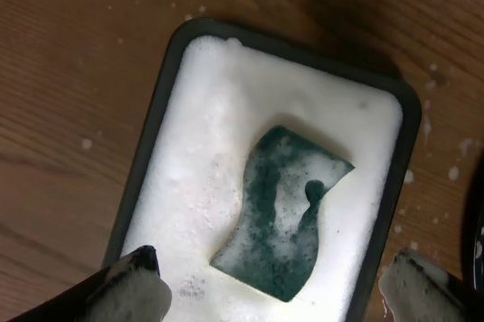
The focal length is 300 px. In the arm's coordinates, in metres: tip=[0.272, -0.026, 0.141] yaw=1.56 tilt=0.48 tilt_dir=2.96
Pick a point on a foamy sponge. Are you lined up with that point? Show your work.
Foamy sponge: at (278, 213)
Spot straight below the gripper: (261, 209)
Error right in the image ~ 0.013 m
Error up in the image ~ -0.003 m
Image right, in the arm's axes = (cos(yaw), sin(yaw)) = (cos(1.56), sin(1.56)) = (0.011, 1.000)
Image up, in the arm's axes = (-sin(yaw), cos(yaw)) = (-1.000, 0.011)
Move = error right * image right + error up * image up = 0.013 * (0.011, 1.000) + (-0.003) * (-1.000, 0.011) = (0.003, 0.013) m
Target = tip + move = (0.272, -0.026) + (0.003, 0.013) = (0.275, -0.013) m
Length of the move = sqrt(0.003**2 + 0.013**2) = 0.013 m
Lined up (within 0.02 m)? 0.013 < 0.02, so yes
